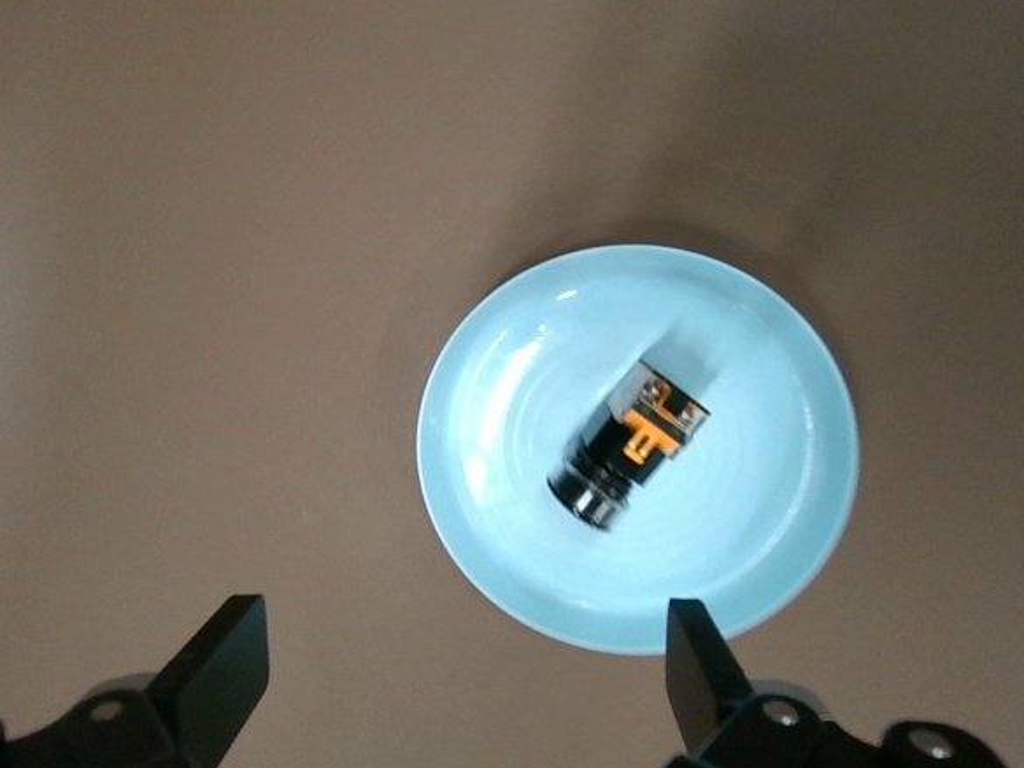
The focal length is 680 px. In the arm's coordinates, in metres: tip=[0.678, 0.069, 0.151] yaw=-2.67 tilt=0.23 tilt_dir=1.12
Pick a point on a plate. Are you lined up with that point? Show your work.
Plate: at (507, 479)
Going straight down, the gripper lands at: (548, 444)
Error right in the picture ≈ -0.019 m
Error up in the picture ≈ -0.017 m
Picture right, in the arm's axes = (cos(yaw), sin(yaw)) = (cos(-2.67), sin(-2.67)) = (-0.891, -0.454)
Picture up, in the arm's axes = (-sin(yaw), cos(yaw)) = (0.454, -0.891)
Move = error right × picture right + error up × picture up = -0.019 × (-0.891, -0.454) + (-0.017) × (0.454, -0.891) = (0.009, 0.024) m
Target = tip + move = (0.678, 0.069) + (0.009, 0.024) = (0.687, 0.093) m
Distance to move = √(0.009² + 0.024²) = 0.026 m
Lined up (within 0.02 m)? 0.026 ≥ 0.02, so no
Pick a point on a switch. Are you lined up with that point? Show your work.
Switch: at (632, 449)
Going straight down, the gripper lands at: (548, 444)
Error right in the picture ≈ 0.037 m
Error up in the picture ≈ 0.011 m
Picture right, in the arm's axes = (cos(yaw), sin(yaw)) = (cos(-2.67), sin(-2.67)) = (-0.891, -0.454)
Picture up, in the arm's axes = (-sin(yaw), cos(yaw)) = (0.454, -0.891)
Move = error right × picture right + error up × picture up = 0.037 × (-0.891, -0.454) + 0.011 × (0.454, -0.891) = (-0.028, -0.027) m
Target = tip + move = (0.678, 0.069) + (-0.028, -0.027) = (0.650, 0.042) m
Distance to move = √((-0.028)² + (-0.027)²) = 0.039 m
Lined up (within 0.02 m)? 0.039 ≥ 0.02, so no
